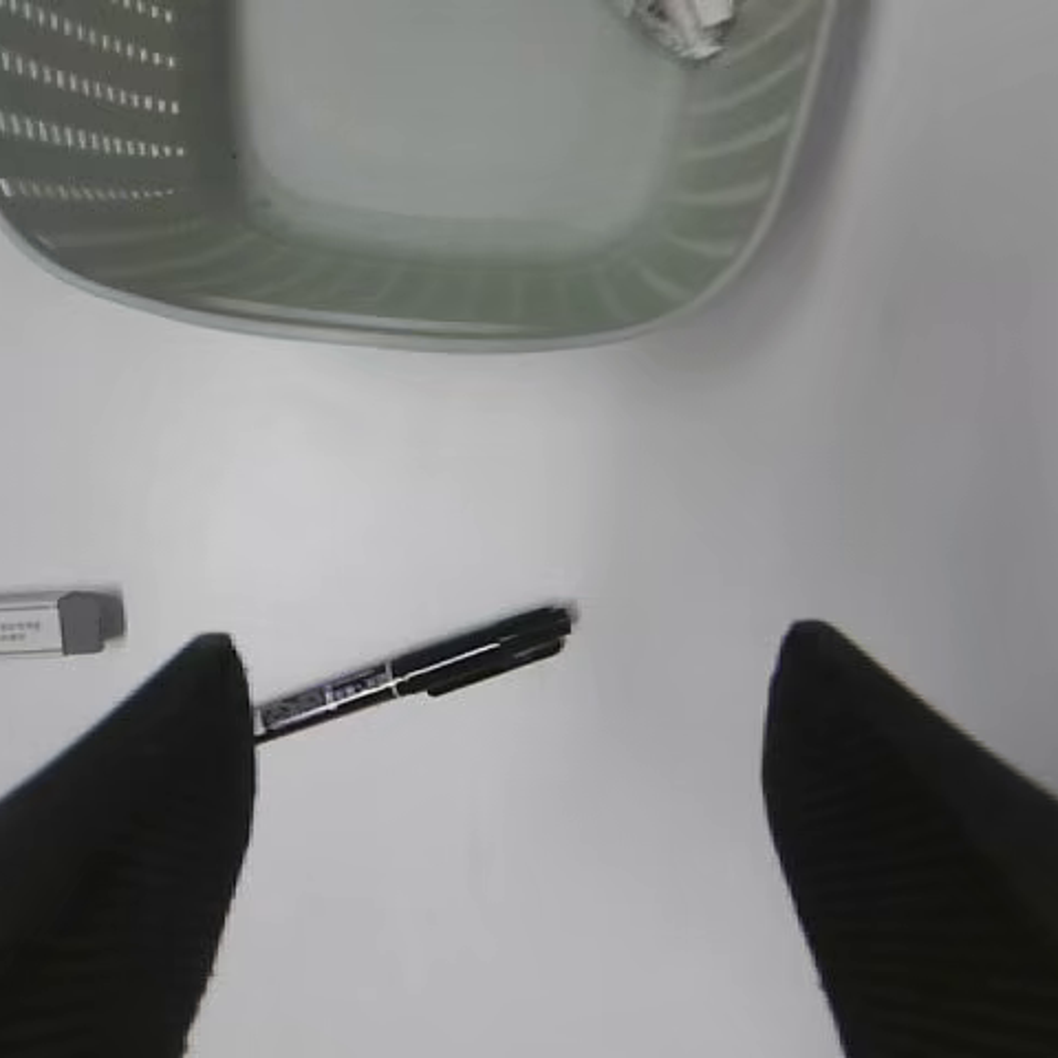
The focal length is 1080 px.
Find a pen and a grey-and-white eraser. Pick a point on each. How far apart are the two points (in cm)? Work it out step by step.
Pen: at (466, 660), depth ≈ 29.1 cm
Grey-and-white eraser: at (25, 622), depth ≈ 28.9 cm
Difference in the image plane ≈ 11.7 cm
Depth difference = 29.1 − 28.9 = 0.2 cm
Total distance = √(difference in the image plane² + depth difference²) = √(11.7² + 0.2²) = 11.7 cm
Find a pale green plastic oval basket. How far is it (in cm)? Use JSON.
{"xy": [426, 175], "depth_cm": 27.4}
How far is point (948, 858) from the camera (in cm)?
7.8
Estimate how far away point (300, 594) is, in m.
0.295
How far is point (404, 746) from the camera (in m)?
0.303
